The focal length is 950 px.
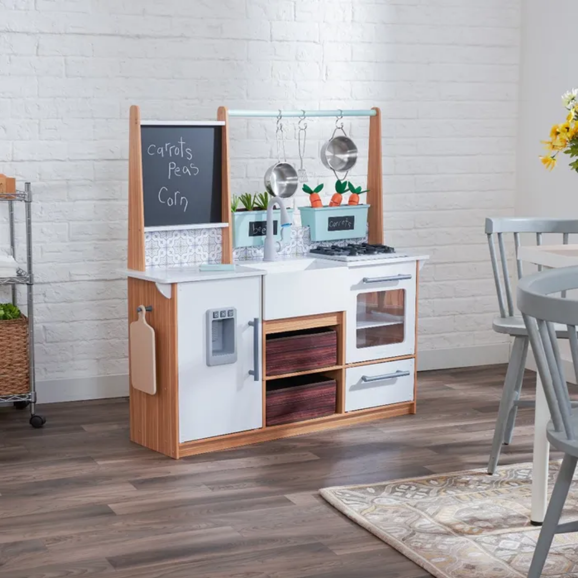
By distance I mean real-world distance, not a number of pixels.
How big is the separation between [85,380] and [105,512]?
57.9 inches

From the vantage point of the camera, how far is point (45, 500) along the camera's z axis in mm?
3091

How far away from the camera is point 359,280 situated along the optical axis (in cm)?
399

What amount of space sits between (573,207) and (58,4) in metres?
2.62

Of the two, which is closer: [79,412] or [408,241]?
[79,412]

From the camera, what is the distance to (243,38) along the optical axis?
448cm

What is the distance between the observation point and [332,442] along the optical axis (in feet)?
12.4

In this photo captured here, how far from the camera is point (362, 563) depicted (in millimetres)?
2625

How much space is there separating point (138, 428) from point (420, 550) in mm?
1422

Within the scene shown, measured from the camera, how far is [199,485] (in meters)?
3.25

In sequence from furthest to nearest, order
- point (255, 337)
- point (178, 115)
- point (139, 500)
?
point (178, 115) > point (255, 337) > point (139, 500)

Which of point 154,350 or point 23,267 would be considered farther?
point 23,267

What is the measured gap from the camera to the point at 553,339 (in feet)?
6.48

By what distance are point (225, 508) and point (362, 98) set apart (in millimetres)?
2442

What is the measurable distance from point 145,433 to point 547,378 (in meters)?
2.00

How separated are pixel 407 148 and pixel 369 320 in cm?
121

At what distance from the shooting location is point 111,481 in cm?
328

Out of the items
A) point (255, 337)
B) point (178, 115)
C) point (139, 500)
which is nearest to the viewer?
point (139, 500)

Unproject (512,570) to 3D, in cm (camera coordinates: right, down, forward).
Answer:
(60, 76, 257)

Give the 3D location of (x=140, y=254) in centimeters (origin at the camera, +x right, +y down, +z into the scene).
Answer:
(-58, -14, 371)

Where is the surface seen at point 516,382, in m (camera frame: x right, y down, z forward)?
(0.80, 0.33, 3.35)

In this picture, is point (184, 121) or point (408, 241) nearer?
point (184, 121)

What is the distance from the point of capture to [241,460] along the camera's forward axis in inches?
139
